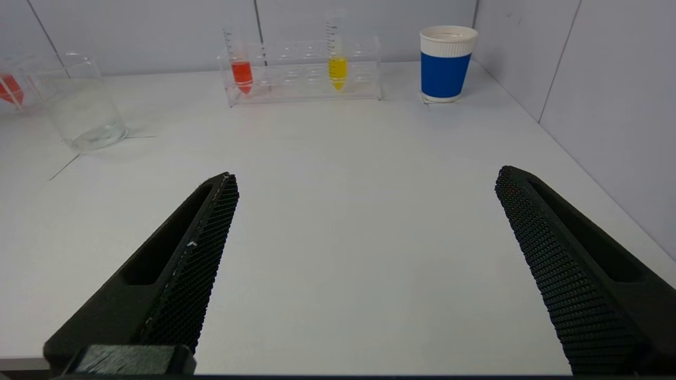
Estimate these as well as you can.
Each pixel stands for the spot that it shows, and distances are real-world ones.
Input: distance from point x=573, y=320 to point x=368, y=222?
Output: About 232 mm
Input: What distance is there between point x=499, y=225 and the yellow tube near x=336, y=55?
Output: About 346 mm
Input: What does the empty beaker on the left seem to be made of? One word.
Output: Glass
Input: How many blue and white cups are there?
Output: Just one
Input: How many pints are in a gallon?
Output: Eight pints
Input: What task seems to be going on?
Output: The gripper seems to be getting ready to handle lab items such as tubes, a beaker or a cup.
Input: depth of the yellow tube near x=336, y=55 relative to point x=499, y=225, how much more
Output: About 210 mm
